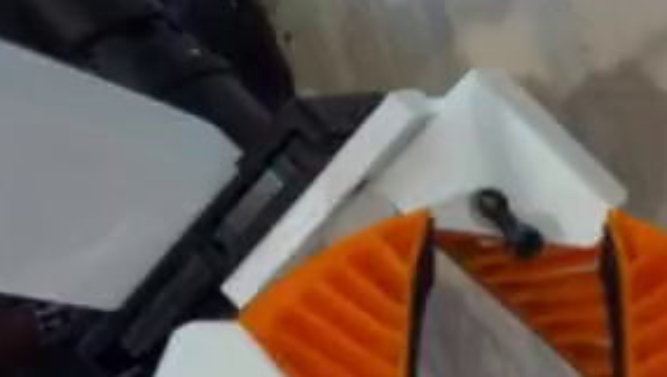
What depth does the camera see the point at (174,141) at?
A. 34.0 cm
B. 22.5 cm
B
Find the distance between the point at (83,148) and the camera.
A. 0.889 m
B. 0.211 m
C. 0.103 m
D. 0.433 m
B
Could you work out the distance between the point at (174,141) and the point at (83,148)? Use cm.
2.2 cm
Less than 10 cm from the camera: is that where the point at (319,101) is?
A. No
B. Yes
A
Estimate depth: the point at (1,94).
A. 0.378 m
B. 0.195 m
B
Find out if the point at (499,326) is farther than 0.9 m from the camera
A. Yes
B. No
B
